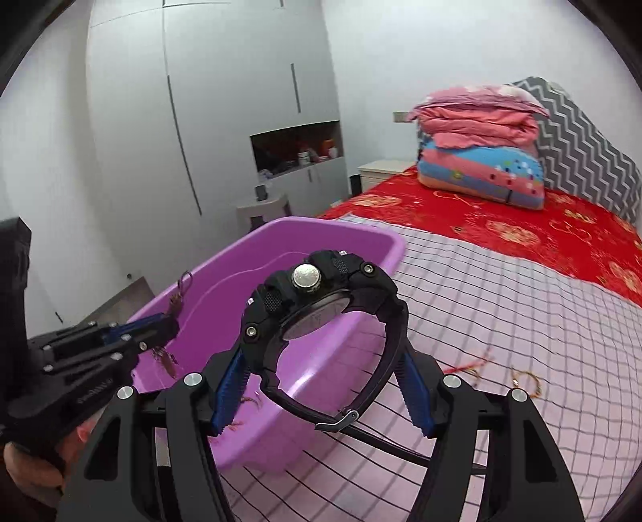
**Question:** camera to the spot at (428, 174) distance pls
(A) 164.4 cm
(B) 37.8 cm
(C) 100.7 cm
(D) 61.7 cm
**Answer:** C

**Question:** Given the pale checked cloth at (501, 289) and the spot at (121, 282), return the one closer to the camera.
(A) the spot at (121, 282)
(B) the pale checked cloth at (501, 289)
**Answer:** B

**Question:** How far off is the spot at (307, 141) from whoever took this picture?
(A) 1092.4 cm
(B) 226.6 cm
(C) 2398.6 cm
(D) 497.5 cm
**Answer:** B

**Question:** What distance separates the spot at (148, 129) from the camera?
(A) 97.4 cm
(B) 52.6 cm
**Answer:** A

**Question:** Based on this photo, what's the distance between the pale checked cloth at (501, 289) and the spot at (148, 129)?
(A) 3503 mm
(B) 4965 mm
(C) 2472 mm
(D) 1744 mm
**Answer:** D

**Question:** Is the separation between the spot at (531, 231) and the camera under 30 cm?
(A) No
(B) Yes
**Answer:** A

